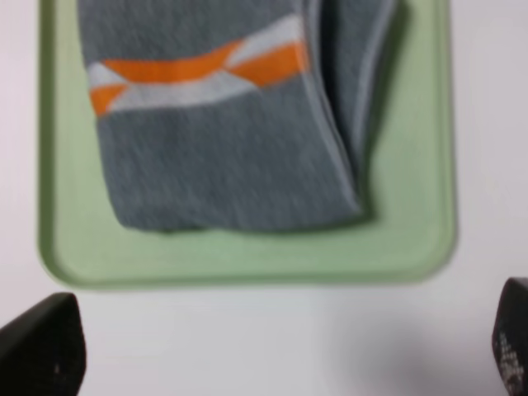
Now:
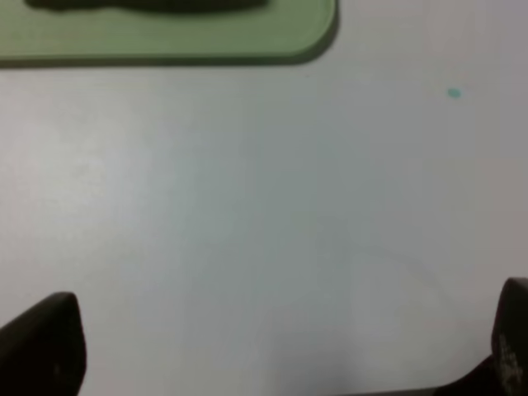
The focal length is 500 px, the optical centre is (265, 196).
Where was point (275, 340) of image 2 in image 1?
out of view
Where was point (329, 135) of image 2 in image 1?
[451, 366]
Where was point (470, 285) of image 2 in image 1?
out of view
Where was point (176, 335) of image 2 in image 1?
out of view
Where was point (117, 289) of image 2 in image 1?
out of view
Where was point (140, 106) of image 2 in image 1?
[249, 330]
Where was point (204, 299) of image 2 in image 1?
out of view
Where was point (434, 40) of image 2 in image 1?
out of view
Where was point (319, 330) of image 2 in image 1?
out of view
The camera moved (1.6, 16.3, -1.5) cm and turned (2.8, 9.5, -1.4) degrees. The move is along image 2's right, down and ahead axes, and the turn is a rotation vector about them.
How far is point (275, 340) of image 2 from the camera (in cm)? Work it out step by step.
Match in image 1: out of view, so can't triangulate
Depth: about 31.7 cm
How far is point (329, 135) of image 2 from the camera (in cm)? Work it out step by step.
Match in image 1: (451, 366)
Lens distortion: small
Corrected for the turn = (451, 366) rotated by (-2.8, -9.5, 1.4) degrees = (359, 389)
Disparity in y = 389 - 135 = 254 px
Pixels from centre = 389 - 196 = 193 px
Depth = (focal length * move down - pixels from centre * move ahead) / disparity = (500 * 16.3 - 193 * (-1.5)) / 254 = (8150 - (-289.5)) / 254 = 8439.5 / 254 = 33.2 cm
